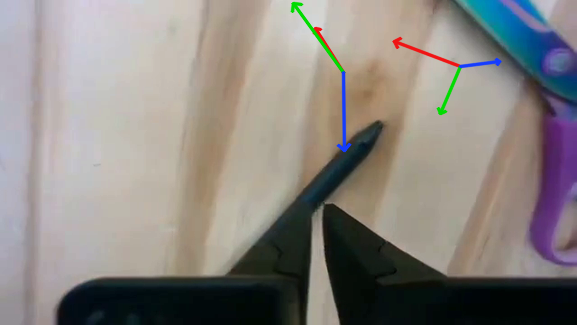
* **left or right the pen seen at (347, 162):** Right.
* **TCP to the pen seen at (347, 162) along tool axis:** 0.6 inches.
